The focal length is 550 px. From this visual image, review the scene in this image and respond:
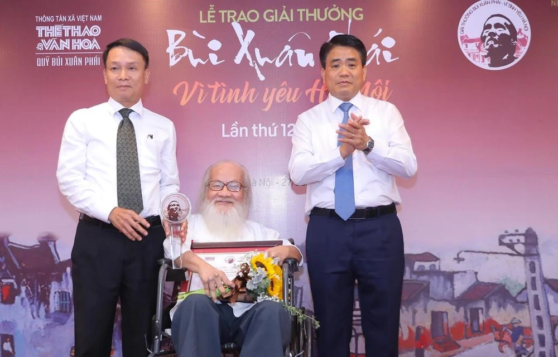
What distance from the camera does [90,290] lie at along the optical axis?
307 centimetres

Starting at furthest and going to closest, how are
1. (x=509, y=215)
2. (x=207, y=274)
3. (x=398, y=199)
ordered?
(x=509, y=215), (x=398, y=199), (x=207, y=274)

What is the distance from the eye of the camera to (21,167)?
4039mm

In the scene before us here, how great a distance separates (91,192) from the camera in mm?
3061

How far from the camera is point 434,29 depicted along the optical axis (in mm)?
3984

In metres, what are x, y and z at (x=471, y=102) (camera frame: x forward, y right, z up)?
(3.96, 1.37, 0.54)

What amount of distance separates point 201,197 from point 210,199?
119 millimetres

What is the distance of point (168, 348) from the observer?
11.2 ft

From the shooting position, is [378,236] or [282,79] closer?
[378,236]

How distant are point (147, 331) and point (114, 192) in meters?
0.81

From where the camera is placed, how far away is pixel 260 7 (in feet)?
13.3

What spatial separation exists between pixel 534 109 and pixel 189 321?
113 inches

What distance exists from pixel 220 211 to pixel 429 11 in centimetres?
212

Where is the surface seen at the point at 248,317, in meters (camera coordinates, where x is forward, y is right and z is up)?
(2.70, -0.15, -0.68)

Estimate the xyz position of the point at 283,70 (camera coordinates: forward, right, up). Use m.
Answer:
(4.04, 0.03, 0.79)

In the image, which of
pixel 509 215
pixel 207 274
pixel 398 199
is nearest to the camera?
pixel 207 274

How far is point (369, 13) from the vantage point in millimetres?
4000

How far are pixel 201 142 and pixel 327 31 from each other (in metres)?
1.22

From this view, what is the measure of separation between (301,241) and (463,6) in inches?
81.0

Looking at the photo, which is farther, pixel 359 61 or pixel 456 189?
pixel 456 189

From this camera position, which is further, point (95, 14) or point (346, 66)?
point (95, 14)

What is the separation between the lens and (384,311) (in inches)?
121

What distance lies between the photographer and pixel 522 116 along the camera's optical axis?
3939 millimetres
